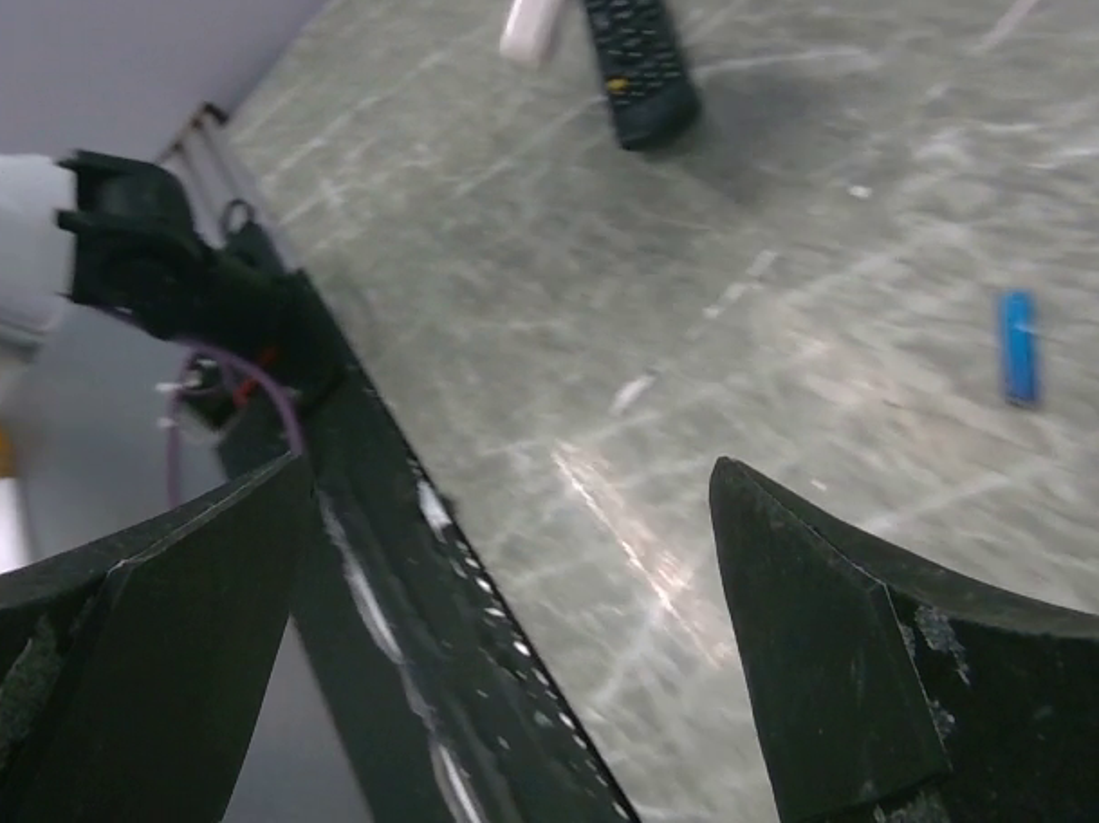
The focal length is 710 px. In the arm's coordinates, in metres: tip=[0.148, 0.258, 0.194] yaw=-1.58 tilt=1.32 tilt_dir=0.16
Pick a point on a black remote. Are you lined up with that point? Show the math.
Black remote: at (648, 83)
Where the gripper would land, going straight down: (764, 576)
Gap right in the image ≈ -0.021 m
Gap up in the image ≈ 0.252 m
Image right, in the arm's axes = (cos(yaw), sin(yaw)) = (cos(-1.58), sin(-1.58)) = (-0.009, -1.000)
Image up, in the arm's axes = (-sin(yaw), cos(yaw)) = (1.000, -0.009)
Move = gap right × image right + gap up × image up = -0.021 × (-0.009, -1.000) + 0.252 × (1.000, -0.009) = (0.252, 0.019) m
Goal = tip + move = (0.148, 0.258) + (0.252, 0.019) = (0.400, 0.277) m
Length of the move = √(0.252² + 0.019²) = 0.253 m
Lined up (within 0.02 m)? 0.253 ≥ 0.02, so no
